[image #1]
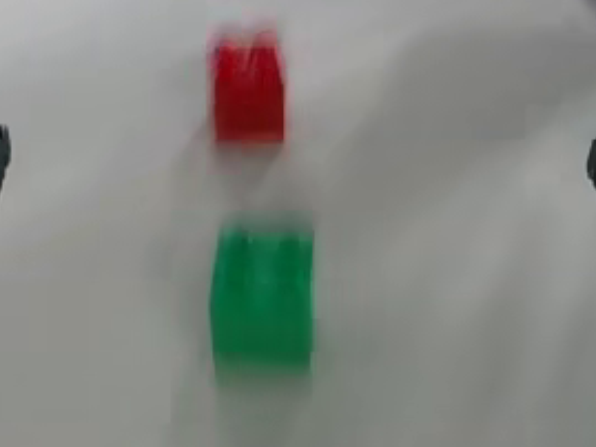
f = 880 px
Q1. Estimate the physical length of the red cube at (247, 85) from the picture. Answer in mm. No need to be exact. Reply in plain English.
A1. I'd say 46 mm.

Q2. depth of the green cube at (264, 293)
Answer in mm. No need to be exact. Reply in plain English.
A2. The depth is 262 mm.

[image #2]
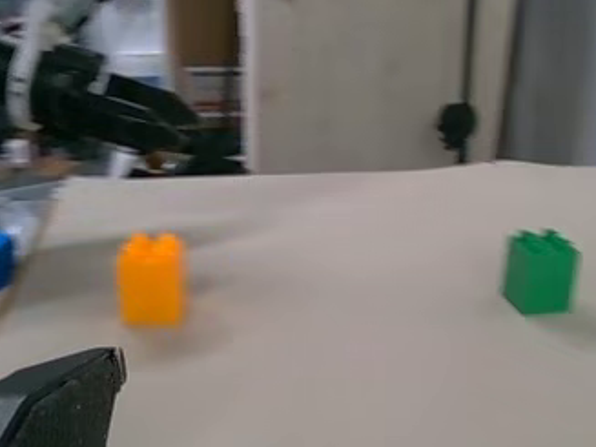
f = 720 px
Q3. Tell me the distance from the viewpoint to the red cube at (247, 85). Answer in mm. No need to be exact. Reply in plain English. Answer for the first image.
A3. I'd estimate 348 mm.

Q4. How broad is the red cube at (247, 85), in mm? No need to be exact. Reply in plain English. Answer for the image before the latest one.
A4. 29 mm

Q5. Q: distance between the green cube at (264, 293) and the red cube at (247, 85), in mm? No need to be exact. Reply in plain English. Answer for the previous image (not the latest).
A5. Around 108 mm.

